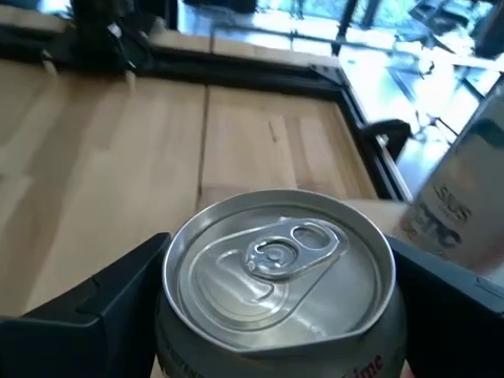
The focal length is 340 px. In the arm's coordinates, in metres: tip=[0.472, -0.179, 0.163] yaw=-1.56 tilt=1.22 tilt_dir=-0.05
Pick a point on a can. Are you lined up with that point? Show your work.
Can: pixel (280, 305)
Where the gripper would land if lowered straight down: (279, 247)
Error right in the picture: about -0.005 m
Error up in the picture: about -0.031 m
Picture right, in the arm's axes = (cos(yaw), sin(yaw)) = (cos(-1.56), sin(-1.56)) = (0.011, -1.000)
Picture up, in the arm's axes = (-sin(yaw), cos(yaw)) = (1.000, 0.011)
Move = error right * picture right + error up * picture up = -0.005 * (0.011, -1.000) + (-0.031) * (1.000, 0.011) = (-0.031, 0.005) m
New position = tip + move = (0.472, -0.179) + (-0.031, 0.005) = (0.441, -0.174) m
Length of the move = sqrt((-0.031)^2 + 0.005^2) = 0.031 m
Lined up (within 0.02 m)? 0.031 >= 0.02, so no
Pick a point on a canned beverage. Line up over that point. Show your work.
Canned beverage: pixel (498, 192)
Where the gripper would land if lowered straight down: (279, 247)
Error right in the picture: about 0.104 m
Error up in the picture: about 0.045 m
Picture right, in the arm's axes = (cos(yaw), sin(yaw)) = (cos(-1.56), sin(-1.56)) = (0.011, -1.000)
Picture up, in the arm's axes = (-sin(yaw), cos(yaw)) = (1.000, 0.011)
Move = error right * picture right + error up * picture up = 0.104 * (0.011, -1.000) + 0.045 * (1.000, 0.011) = (0.046, -0.104) m
New position = tip + move = (0.472, -0.179) + (0.046, -0.104) = (0.518, -0.283) m
Length of the move = sqrt(0.046^2 + (-0.104)^2) = 0.114 m
Already lined up (within 0.02 m)? 0.114 >= 0.02, so no
